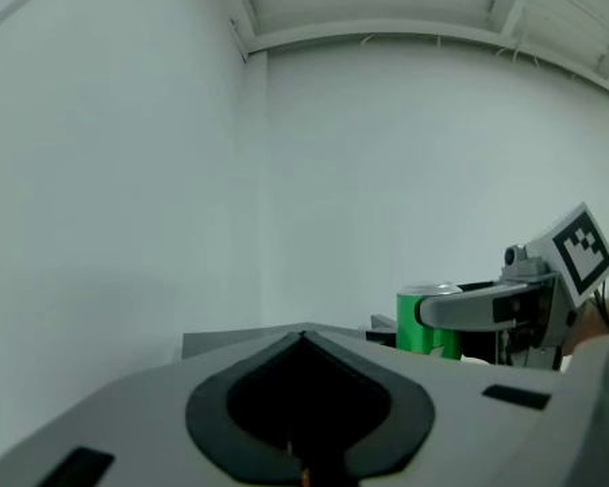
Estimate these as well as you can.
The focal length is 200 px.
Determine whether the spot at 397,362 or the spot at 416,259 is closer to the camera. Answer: the spot at 397,362
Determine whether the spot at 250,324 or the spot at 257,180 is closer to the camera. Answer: the spot at 250,324
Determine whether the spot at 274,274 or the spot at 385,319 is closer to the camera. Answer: the spot at 385,319
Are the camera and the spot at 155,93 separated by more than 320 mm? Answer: yes
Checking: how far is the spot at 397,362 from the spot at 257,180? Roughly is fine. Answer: 894 mm
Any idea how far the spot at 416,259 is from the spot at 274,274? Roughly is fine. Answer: 580 mm
